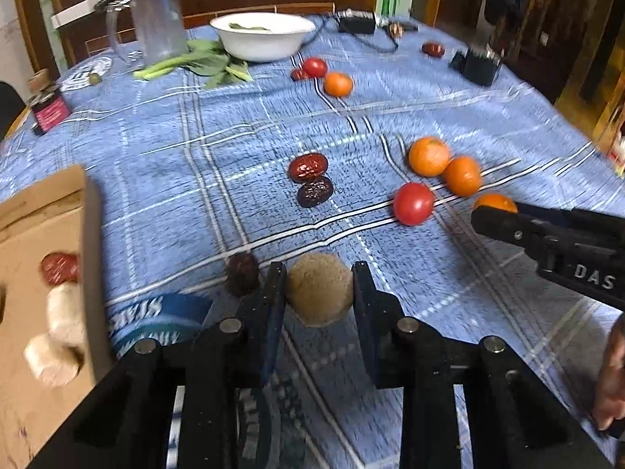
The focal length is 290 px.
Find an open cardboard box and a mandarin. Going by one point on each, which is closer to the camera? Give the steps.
Open cardboard box: at (87, 217), depth ≈ 15.4 cm
Mandarin: at (338, 84), depth ≈ 30.7 cm
Comparison: 15.4 < 30.7
Closer: open cardboard box
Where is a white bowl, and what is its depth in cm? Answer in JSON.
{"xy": [262, 37], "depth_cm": 32.4}
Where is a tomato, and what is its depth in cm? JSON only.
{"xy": [314, 67], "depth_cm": 33.1}
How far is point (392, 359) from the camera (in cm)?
6.8
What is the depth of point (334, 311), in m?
0.108
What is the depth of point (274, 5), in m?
0.783
